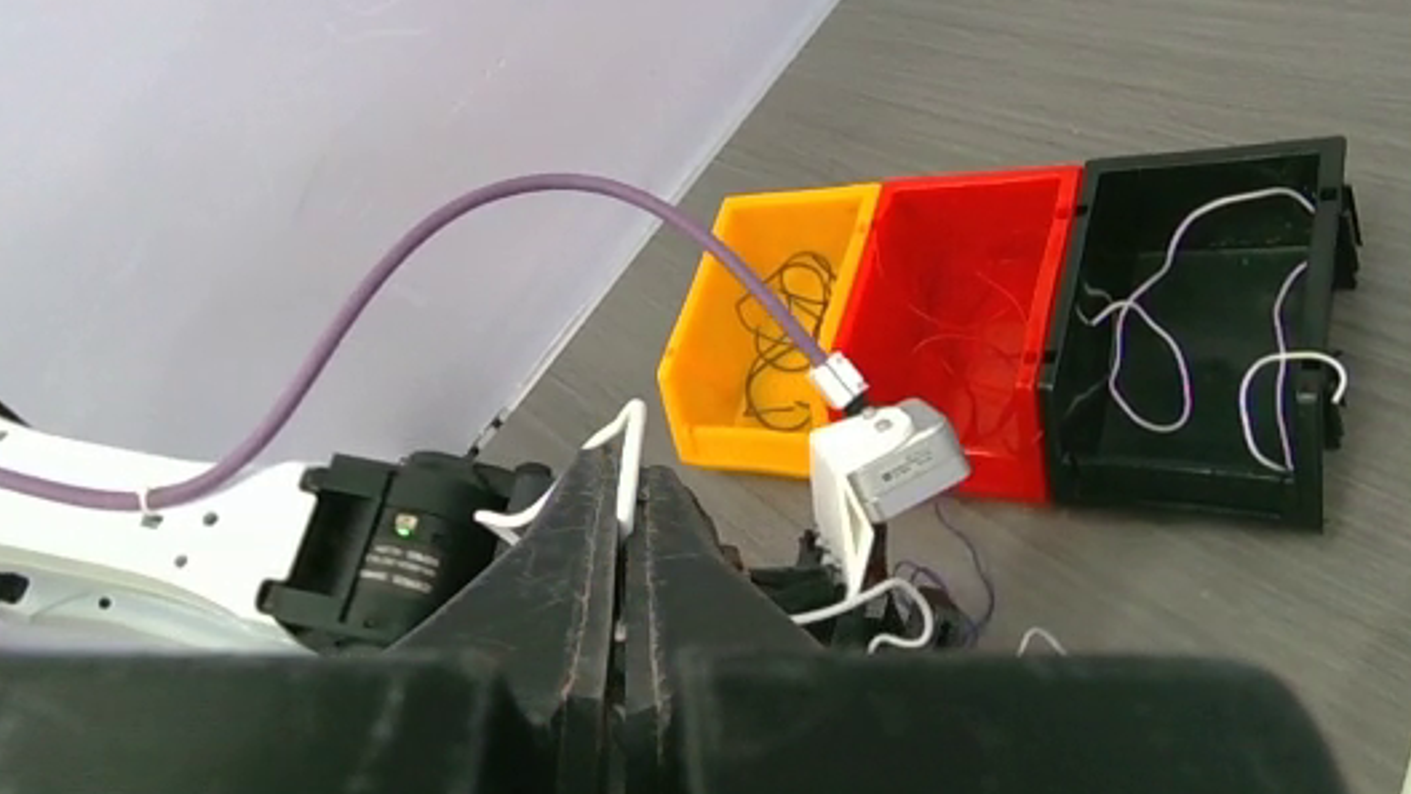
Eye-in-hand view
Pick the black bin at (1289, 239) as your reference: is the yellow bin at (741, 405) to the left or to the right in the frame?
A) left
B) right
A
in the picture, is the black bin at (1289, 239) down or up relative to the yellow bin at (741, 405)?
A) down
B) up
B
